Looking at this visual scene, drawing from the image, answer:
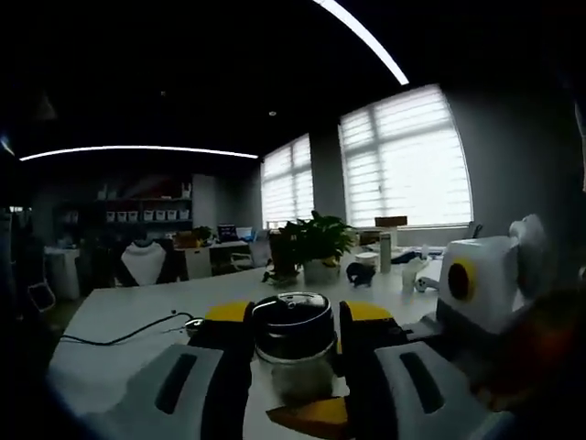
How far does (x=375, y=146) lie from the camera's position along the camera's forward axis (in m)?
2.299

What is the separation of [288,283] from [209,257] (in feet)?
7.009

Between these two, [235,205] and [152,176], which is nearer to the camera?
[152,176]

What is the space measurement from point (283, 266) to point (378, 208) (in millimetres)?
1714

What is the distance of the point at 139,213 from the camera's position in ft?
11.588

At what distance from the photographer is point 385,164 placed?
2.213m

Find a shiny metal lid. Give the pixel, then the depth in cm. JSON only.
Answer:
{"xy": [293, 321], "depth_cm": 8.5}

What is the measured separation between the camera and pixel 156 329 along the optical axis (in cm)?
40.0

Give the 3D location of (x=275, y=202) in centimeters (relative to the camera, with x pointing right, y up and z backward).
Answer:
(-50.4, 34.0, -408.5)

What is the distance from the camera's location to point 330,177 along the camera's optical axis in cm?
288.0

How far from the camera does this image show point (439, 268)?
0.847 m

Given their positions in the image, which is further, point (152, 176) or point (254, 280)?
point (152, 176)

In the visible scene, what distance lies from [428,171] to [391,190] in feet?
1.804

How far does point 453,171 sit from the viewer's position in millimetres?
1540

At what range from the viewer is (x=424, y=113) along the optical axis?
1698 millimetres

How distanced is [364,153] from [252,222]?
3.317m

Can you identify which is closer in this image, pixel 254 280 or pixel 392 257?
pixel 254 280

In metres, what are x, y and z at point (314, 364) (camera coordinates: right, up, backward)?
(0.009, -0.079, -0.082)
